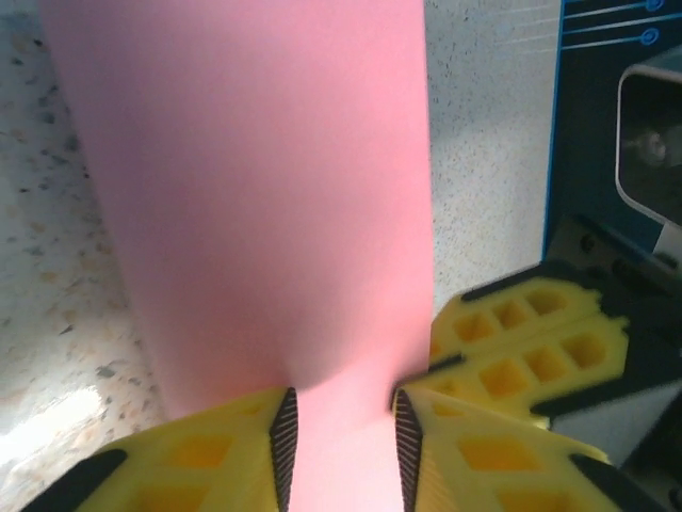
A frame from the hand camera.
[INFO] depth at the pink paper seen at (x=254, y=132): 8.1 centimeters
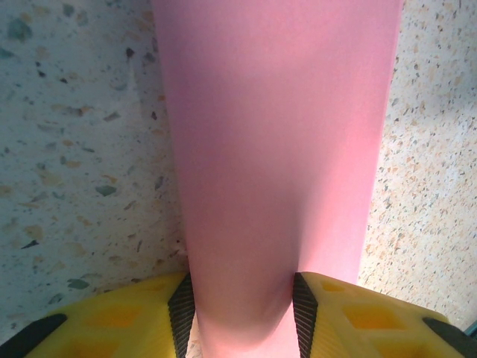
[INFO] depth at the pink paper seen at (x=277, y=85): 7.5 centimeters
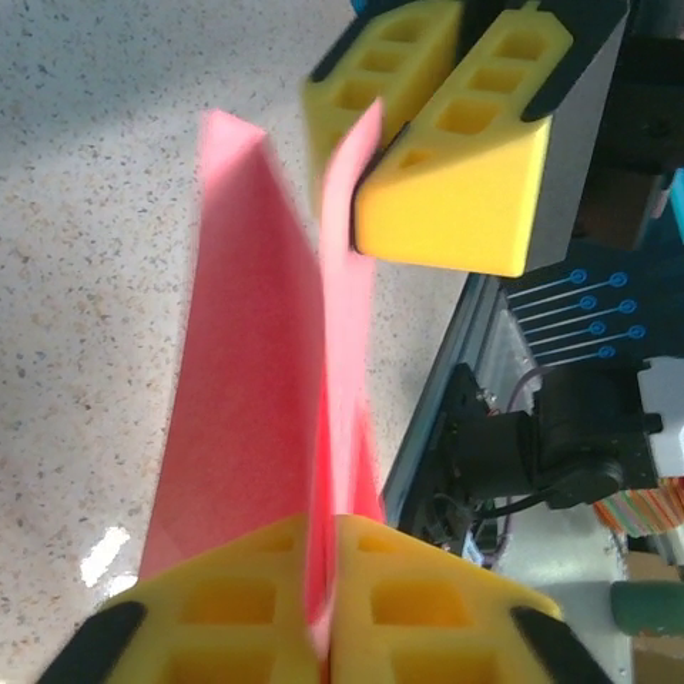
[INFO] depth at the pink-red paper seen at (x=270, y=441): 11.3 centimeters
